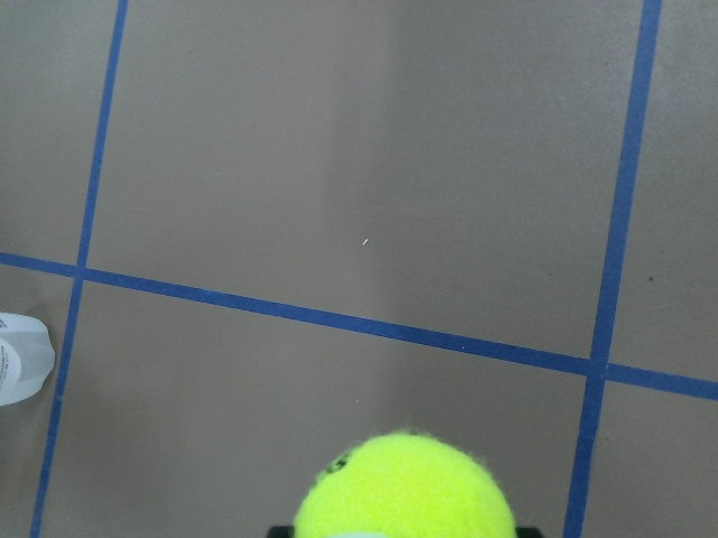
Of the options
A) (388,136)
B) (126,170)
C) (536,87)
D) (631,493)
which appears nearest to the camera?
(631,493)

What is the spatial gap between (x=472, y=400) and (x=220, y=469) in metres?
0.190

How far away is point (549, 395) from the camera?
312mm

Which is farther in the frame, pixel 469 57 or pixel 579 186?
pixel 469 57

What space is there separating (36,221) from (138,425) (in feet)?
0.656

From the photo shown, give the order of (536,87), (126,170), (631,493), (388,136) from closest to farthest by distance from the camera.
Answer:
(631,493)
(536,87)
(388,136)
(126,170)

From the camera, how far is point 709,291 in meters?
0.290

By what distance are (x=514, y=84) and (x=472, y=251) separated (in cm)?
11.0

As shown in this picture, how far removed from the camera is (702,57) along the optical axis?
29.9 cm

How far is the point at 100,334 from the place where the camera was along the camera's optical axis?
1.365 ft

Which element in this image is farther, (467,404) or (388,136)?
(388,136)

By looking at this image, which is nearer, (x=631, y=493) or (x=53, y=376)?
(x=631, y=493)

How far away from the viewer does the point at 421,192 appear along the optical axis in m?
0.344

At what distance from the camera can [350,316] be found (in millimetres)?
353

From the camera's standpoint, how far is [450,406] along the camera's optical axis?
1.080 ft

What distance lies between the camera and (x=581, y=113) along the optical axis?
31.7cm

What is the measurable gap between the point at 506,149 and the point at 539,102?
35 mm

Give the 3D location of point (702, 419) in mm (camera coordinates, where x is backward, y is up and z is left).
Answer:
(-287, -85, -191)

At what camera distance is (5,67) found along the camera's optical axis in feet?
1.542

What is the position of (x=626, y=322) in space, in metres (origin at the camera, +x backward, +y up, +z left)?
(-0.302, -0.032, -0.156)

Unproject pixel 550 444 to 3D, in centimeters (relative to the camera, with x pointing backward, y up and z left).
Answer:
(-31.0, -10.6, -11.4)

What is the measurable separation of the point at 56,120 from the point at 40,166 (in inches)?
1.66

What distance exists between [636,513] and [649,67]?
0.260 metres
